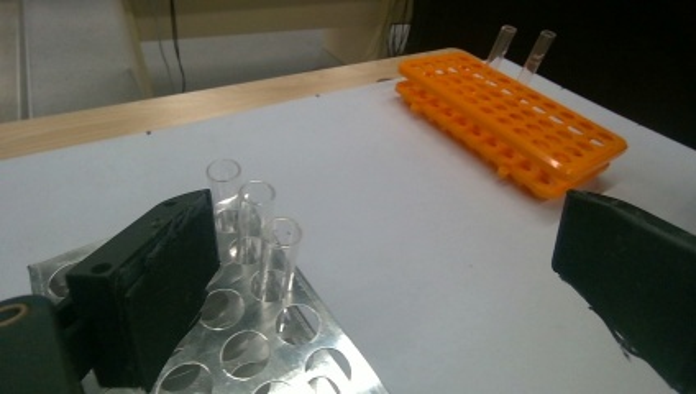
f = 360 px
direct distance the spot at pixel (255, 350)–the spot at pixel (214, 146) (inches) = 10.0
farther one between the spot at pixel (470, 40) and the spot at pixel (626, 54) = spot at pixel (470, 40)
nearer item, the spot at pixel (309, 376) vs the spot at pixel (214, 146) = spot at pixel (309, 376)
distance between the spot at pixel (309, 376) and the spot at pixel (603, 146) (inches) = 14.4
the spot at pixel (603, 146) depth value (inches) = 13.9
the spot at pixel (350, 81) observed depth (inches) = 21.2
